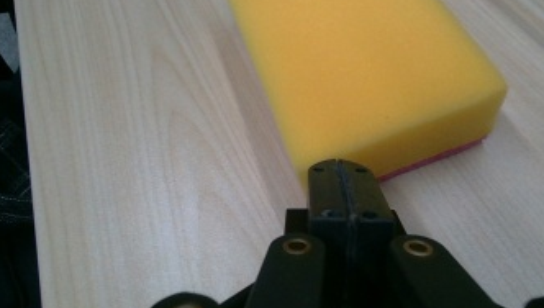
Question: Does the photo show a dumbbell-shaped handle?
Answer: no

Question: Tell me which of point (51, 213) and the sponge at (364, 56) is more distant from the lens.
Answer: point (51, 213)

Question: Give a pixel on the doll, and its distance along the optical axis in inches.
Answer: not found

